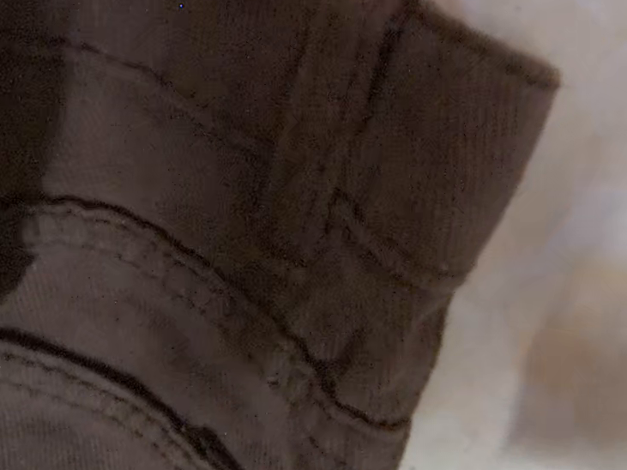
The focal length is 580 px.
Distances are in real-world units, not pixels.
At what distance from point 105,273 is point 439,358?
74 mm

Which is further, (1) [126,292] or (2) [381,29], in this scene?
(1) [126,292]

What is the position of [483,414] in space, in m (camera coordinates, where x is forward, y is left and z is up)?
(0.109, -0.033, -0.032)

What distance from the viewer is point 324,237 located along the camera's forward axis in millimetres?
113

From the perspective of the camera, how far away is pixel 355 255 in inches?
4.33

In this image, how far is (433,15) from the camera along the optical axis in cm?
9.9

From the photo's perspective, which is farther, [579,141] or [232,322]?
[232,322]

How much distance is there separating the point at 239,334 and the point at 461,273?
49mm

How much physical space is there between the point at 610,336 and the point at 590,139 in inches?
1.24

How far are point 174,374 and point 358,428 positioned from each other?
4.4 cm

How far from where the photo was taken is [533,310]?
102 millimetres

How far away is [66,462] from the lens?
5.29 inches

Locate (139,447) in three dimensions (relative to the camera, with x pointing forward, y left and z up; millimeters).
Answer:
(130, 39, -45)

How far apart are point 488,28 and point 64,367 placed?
112 millimetres

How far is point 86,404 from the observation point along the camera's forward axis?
0.132m

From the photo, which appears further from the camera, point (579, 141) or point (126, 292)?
point (126, 292)

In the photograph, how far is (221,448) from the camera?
0.426ft

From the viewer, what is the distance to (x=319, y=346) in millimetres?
116

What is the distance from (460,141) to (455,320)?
0.031 metres

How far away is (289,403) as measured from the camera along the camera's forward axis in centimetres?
12.0

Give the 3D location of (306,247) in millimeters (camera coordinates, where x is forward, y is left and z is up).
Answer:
(115, 1, -3)
